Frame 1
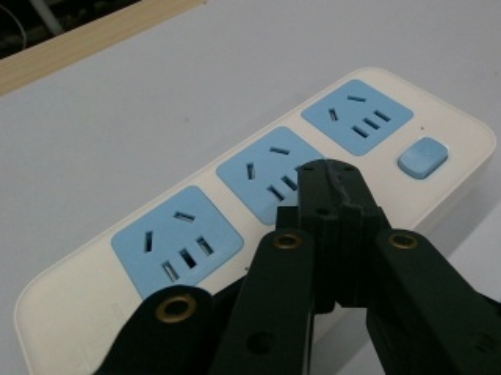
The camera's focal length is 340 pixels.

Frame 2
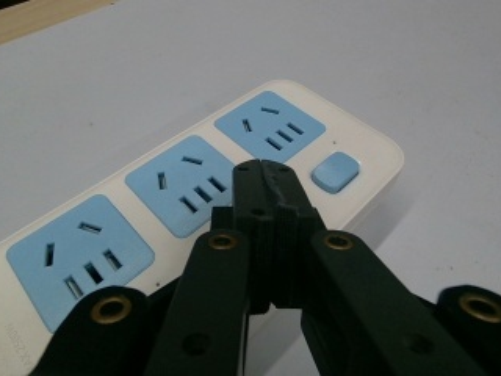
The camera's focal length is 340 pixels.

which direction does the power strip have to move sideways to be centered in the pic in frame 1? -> left
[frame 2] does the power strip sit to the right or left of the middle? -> left
